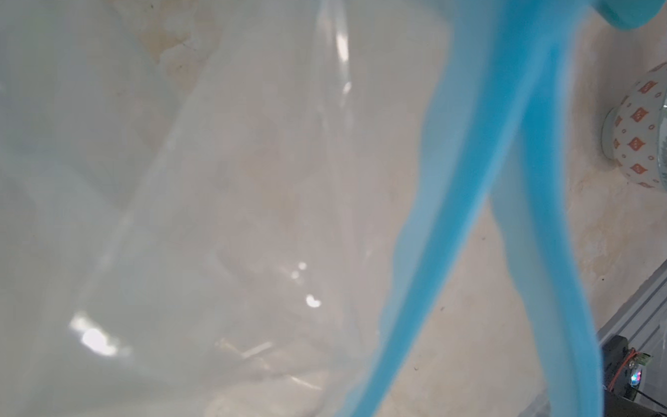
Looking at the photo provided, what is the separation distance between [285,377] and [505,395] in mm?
243

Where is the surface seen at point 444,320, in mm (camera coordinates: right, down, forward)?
(89, 87, 275)

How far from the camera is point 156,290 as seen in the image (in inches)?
6.24

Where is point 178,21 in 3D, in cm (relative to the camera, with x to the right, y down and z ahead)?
(-7.4, -8.2, 16.3)

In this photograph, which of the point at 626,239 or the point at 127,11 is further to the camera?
the point at 626,239

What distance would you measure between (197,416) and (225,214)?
4.37 inches

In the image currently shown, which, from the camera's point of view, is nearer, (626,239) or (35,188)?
(35,188)

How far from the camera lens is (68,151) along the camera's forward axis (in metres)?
0.140

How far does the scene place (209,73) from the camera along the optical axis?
17.0cm

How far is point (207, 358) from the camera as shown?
0.176m

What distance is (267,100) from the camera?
0.183 metres

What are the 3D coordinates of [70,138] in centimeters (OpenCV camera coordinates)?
(-11.5, -2.8, 14.1)

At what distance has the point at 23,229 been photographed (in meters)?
0.132

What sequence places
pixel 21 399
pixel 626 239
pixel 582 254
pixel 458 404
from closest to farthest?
pixel 21 399
pixel 458 404
pixel 582 254
pixel 626 239

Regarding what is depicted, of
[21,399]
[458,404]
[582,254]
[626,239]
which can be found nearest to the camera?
[21,399]

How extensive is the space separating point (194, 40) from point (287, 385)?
0.189m

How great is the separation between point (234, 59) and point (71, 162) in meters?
0.089

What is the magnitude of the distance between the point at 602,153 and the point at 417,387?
0.930 feet

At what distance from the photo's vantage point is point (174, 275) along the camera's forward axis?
0.533 feet

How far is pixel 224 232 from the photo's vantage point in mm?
174

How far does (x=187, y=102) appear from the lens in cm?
16.5

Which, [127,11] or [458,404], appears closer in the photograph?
[127,11]
